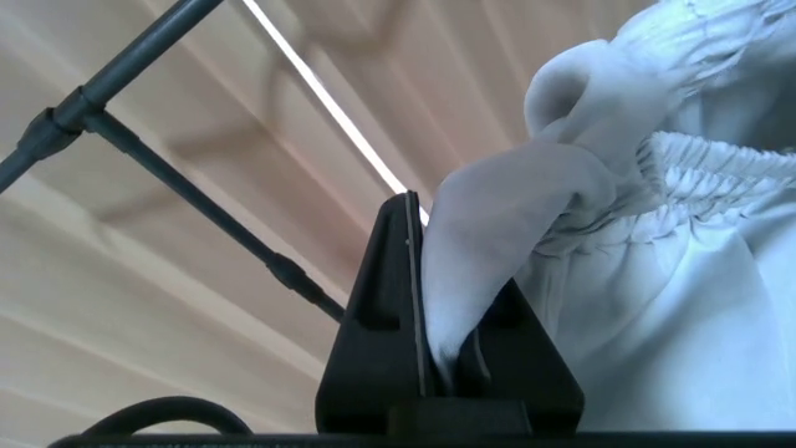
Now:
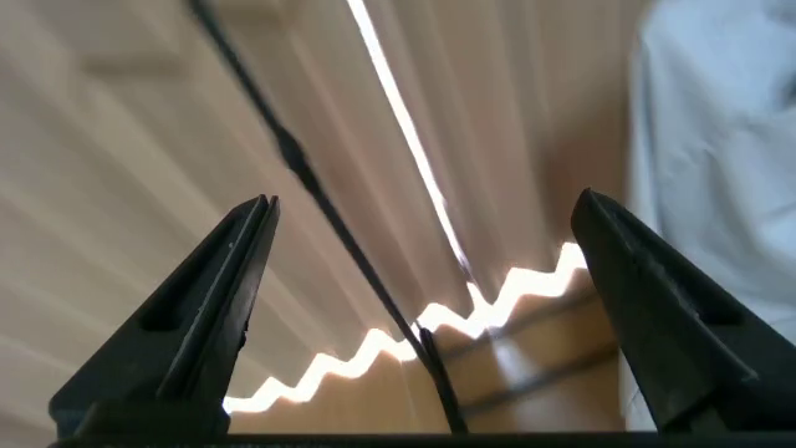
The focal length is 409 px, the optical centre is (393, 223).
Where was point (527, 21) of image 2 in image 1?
[506, 77]
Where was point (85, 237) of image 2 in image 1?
[122, 349]
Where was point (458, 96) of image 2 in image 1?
[449, 161]
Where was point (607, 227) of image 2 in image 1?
on the gripper
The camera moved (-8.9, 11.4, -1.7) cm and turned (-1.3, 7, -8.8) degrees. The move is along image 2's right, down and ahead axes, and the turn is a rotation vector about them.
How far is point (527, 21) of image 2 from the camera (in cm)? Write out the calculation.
Match in image 1: (506, 77)
Lens distortion: small
Without the rotation = (506, 77) rotated by (1.3, -7, 8.8) degrees = (476, 86)
Shift in y = 86 − 21 = 65 px
Pixels from centre = 86 − 223 = -137 px
Depth = (focal length × move down − pixels from centre × move ahead) / shift = (409 × 11.4 − (-137) × (-1.7)) / 65 = (4662.6 − 232.9) / 65 = 4429.7 / 65 = 68.1 cm
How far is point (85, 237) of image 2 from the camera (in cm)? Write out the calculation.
Match in image 1: (122, 349)
Lens distortion: small
Without the rotation = (122, 349) rotated by (1.3, -7, 8.8) degrees = (28, 300)
Shift in y = 300 − 237 = 63 px
Pixels from centre = 300 − 223 = 77 px
Depth = (focal length × move down − pixels from centre × move ahead) / shift = (409 × 11.4 − 77 × (-1.7)) / 63 = (4662.6 − (-130.9)) / 63 = 4793.5 / 63 = 76.1 cm
